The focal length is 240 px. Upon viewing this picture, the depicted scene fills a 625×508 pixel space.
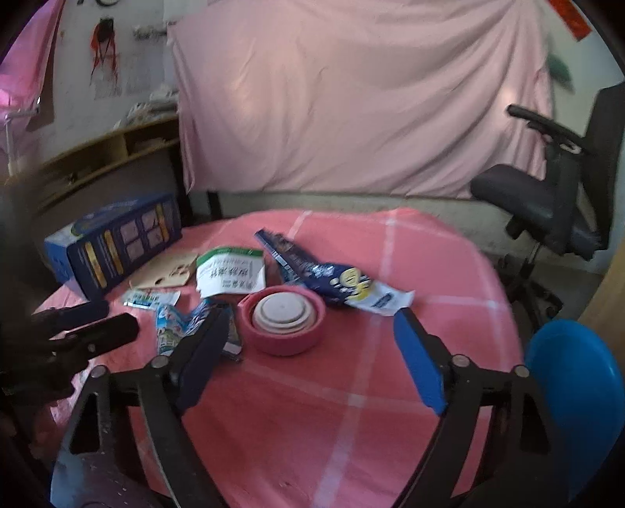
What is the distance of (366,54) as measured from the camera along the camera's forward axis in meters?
0.727

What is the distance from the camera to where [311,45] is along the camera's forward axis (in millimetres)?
770

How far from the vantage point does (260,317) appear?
0.152 meters

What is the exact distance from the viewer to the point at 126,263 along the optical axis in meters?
0.232

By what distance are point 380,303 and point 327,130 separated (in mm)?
982

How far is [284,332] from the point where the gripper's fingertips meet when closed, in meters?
0.026

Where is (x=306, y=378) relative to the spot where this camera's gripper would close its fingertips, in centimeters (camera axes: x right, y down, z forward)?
(-0.3, 4.2, 0.2)

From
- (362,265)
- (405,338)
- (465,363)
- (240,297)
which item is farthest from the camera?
(362,265)

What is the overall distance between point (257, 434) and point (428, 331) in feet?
0.428

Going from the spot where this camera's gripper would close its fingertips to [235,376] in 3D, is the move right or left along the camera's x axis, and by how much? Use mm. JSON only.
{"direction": "left", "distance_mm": 47}

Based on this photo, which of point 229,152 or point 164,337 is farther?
point 229,152

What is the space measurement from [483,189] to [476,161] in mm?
491

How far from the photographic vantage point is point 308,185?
1.139 meters

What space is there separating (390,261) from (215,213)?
1.448 meters

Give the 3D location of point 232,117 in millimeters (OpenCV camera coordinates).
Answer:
(-385, -665, 1036)

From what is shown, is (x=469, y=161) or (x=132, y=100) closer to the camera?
(x=469, y=161)

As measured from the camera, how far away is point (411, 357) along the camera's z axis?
0.083 metres

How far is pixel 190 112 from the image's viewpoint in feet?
3.307

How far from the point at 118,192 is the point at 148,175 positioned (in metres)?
0.243

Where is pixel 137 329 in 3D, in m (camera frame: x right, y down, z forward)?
(-0.105, 0.050, 0.114)

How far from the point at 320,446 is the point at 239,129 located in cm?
125.0

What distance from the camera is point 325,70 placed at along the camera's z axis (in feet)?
2.696

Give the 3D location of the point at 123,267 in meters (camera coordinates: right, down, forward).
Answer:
(-0.225, 0.023, 0.227)

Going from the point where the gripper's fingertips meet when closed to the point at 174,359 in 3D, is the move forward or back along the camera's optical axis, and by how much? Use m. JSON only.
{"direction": "back", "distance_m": 0.060}

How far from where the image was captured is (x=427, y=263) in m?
0.207

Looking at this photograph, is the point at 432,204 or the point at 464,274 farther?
the point at 432,204

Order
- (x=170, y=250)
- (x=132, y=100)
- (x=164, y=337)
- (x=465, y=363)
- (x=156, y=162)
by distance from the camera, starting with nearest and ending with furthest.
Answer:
(x=465, y=363), (x=164, y=337), (x=170, y=250), (x=132, y=100), (x=156, y=162)
